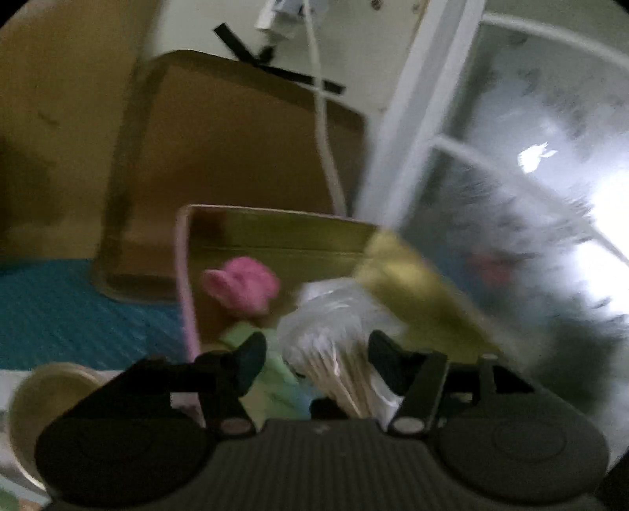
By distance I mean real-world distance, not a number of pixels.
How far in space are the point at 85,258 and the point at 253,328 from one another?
0.251m

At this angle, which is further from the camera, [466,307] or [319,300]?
[466,307]

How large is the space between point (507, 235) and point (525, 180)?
8.6cm

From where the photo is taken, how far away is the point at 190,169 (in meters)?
0.316

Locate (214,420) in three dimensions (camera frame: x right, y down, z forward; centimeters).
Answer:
(-2.6, 3.7, 6.1)

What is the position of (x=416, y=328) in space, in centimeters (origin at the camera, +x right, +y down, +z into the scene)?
(12.3, 7.7, 36.4)

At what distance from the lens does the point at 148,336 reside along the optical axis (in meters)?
0.225

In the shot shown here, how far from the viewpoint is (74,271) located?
25.4 cm

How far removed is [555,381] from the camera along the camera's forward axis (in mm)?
298

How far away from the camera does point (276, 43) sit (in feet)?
0.952

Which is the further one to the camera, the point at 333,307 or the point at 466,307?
the point at 466,307

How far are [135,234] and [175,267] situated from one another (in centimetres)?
8.2

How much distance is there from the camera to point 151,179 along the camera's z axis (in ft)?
0.981

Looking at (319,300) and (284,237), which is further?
(284,237)

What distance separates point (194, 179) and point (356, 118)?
249 millimetres

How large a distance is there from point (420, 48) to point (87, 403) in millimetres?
566

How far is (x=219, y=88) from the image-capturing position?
27.7 cm

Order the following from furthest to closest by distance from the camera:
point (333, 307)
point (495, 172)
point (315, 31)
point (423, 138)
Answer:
point (423, 138) → point (495, 172) → point (315, 31) → point (333, 307)

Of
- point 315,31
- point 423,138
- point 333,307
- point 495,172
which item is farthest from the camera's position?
point 423,138

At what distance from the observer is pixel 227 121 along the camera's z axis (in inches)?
12.02

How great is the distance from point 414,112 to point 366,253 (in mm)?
260

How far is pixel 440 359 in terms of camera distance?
9.3 cm

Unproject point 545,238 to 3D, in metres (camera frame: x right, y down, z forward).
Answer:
(0.306, -0.043, 0.314)
